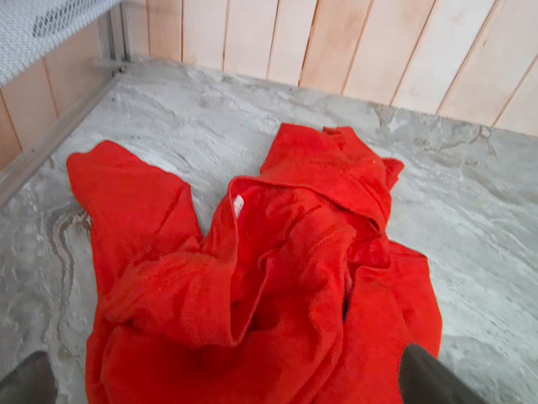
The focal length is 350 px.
| the cloth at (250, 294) z-depth (millimeters) | 237 |
| the cloth left or right of hand | right |
